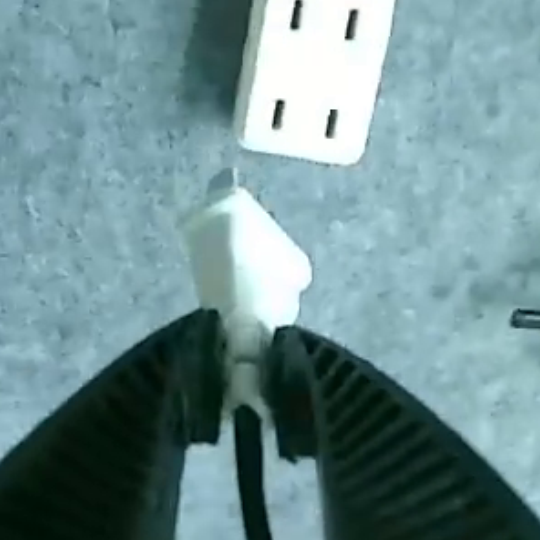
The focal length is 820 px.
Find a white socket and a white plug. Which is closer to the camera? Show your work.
White socket: pixel (318, 39), depth ≈ 17.3 cm
White plug: pixel (247, 261), depth ≈ 13.9 cm
Comparison: 13.9 < 17.3
Closer to the camera: white plug
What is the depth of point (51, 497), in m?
0.087
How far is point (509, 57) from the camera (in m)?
0.198
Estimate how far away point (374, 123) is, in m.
0.201
